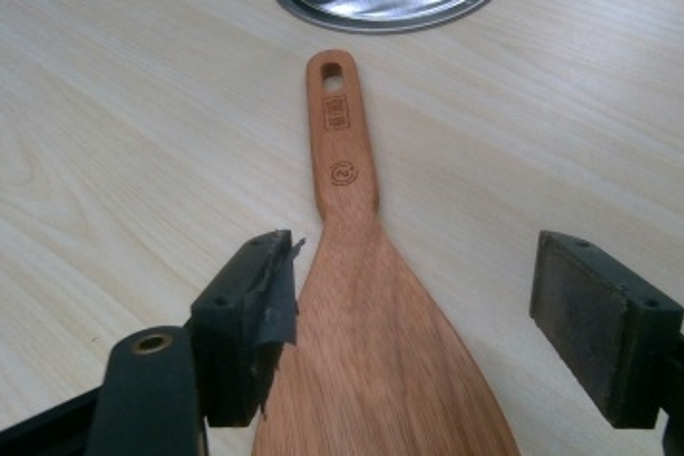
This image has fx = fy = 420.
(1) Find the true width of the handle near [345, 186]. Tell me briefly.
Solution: About 23 mm across.
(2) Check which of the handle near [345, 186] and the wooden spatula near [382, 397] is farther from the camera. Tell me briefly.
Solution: The handle is the farther one.
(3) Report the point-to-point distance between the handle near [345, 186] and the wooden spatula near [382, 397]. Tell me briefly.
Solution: Somewhere around 76 mm.
